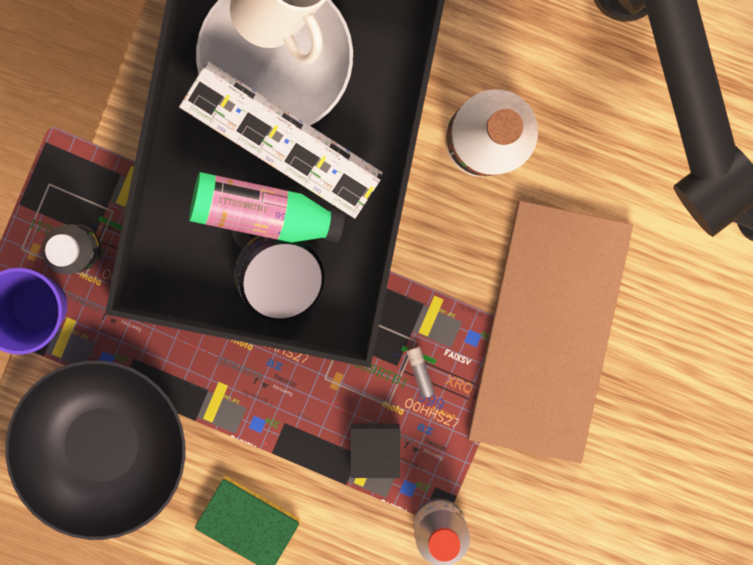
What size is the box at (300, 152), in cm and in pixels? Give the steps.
Physical span: about 19.9 cm
Endpoints: (193, 84), (369, 196)
Span in the image = sqrt((369 - 193)^2 + (196 - 84)^2) = 209 px
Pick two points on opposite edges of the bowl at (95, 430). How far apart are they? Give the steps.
Physical span: about 17.5 cm
Endpoints: (95, 360), (95, 539)
Span in the image = 539 - 360 = 179 px
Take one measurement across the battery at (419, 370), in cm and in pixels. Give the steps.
Physical span: about 5.1 cm
Endpoints: (412, 348), (428, 396)
Span in the image = sqrt((428 - 412)^2 + (396 - 348)^2) = 51 px
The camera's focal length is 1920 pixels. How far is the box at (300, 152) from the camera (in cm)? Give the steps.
Distance = focal length * physical span / span in the image = 1920 * 19.9 / 209 = 182.8 cm
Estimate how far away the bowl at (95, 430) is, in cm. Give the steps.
Distance = focal length * physical span / span in the image = 1920 * 17.5 / 179 = 187.7 cm
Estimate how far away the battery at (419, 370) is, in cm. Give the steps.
Distance = focal length * physical span / span in the image = 1920 * 5.1 / 51 = 192.0 cm
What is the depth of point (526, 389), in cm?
190.1
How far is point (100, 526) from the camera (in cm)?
189.3
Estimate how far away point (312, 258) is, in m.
1.87
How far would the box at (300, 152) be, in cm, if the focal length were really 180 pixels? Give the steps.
Distance = focal length * physical span / span in the image = 180 * 19.9 / 209 = 17.1 cm
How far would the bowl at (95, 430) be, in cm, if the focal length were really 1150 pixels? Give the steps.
Distance = focal length * physical span / span in the image = 1150 * 17.5 / 179 = 112.4 cm
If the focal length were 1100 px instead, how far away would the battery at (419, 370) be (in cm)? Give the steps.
Distance = focal length * physical span / span in the image = 1100 * 5.1 / 51 = 110.0 cm
